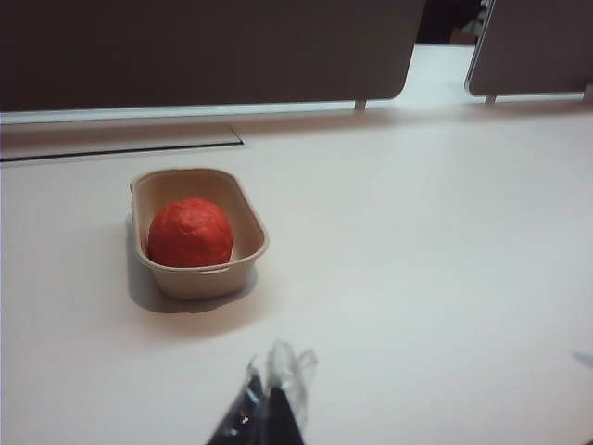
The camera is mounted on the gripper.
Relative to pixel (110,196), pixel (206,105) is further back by 10 inches.
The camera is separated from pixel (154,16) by 25 inches.
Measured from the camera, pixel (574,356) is 15 inches away.
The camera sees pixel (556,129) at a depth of 38 inches.
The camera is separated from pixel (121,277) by 15 inches.
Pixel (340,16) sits 31 inches from the camera.
